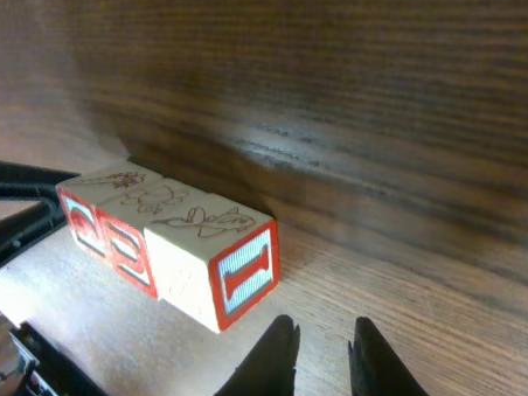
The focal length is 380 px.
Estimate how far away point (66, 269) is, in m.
0.302
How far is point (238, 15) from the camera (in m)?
0.104
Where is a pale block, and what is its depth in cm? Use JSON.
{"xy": [212, 243], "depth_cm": 11.3}
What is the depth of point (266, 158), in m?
0.119
